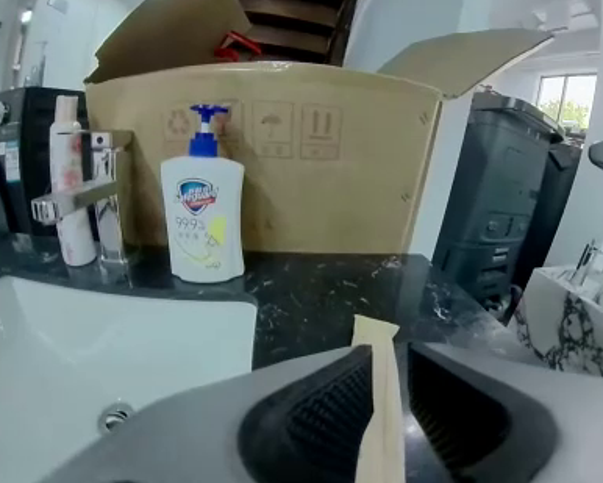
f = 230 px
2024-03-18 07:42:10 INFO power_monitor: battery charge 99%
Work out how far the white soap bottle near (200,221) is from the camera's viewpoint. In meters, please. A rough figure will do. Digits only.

0.27

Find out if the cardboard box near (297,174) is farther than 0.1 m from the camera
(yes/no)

yes

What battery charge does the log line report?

The log line reports a battery charge of 99%.

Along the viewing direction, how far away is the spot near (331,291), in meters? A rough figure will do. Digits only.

0.30

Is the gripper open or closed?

The gripper is partly open, with a pale strip between its jaws.

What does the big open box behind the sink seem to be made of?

Brown cardboard

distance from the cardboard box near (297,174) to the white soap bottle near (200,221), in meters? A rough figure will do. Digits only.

0.13

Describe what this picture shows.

A gripper reaches over a dark speckled counter with a white sink, a metal tap, a white pump bottle with a blue top, and a large open box behind them.

